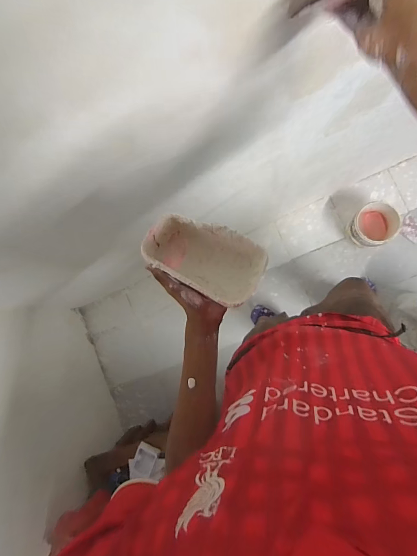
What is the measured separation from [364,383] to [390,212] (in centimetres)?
115.7

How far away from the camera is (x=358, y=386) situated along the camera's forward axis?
376 mm

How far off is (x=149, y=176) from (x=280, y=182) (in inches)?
20.98

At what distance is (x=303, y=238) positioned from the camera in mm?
1538

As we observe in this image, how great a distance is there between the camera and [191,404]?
1.622 feet

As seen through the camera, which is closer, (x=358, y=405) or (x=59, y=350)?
(x=358, y=405)

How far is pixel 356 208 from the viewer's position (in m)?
1.50

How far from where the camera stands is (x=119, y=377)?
1.78 metres

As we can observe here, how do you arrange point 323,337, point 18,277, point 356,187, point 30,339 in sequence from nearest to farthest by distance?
1. point 323,337
2. point 18,277
3. point 30,339
4. point 356,187

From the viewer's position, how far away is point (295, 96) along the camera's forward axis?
23.41 inches

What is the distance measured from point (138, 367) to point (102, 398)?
256 mm

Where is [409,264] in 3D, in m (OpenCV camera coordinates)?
(0.911, -0.062, 1.400)

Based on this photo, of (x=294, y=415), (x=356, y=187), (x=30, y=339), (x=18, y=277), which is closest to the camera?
(x=294, y=415)

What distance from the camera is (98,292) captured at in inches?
62.25

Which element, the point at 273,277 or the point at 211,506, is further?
the point at 273,277

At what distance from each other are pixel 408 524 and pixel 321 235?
1458 millimetres

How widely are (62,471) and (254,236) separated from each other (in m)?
1.60

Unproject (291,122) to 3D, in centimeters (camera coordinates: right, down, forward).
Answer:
(18.9, -35.3, 70.0)

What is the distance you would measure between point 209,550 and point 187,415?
301 mm

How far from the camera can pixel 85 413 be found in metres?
1.71

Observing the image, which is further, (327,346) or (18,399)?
(18,399)

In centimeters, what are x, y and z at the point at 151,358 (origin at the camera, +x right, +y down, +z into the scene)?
(-34.3, 48.6, 186.2)

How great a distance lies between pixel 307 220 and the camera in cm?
152.7
